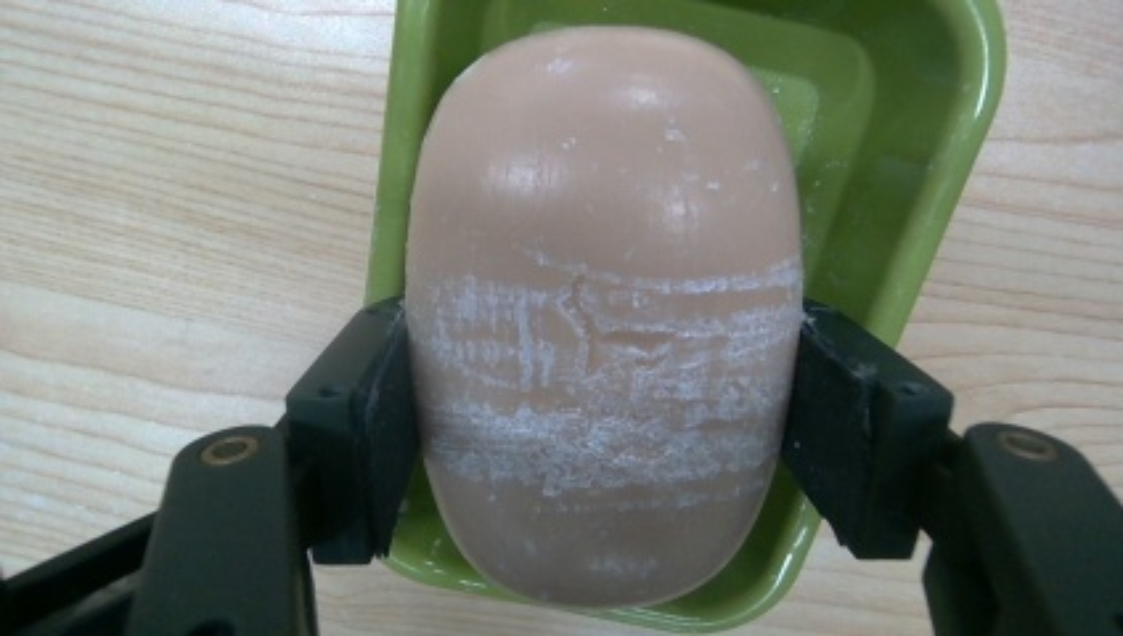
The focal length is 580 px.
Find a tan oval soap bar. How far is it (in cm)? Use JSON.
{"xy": [605, 274], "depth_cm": 6.7}
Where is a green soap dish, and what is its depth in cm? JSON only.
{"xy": [878, 72], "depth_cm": 10.0}
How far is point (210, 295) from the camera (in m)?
0.135
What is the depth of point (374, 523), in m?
0.070
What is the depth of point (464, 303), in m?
0.072
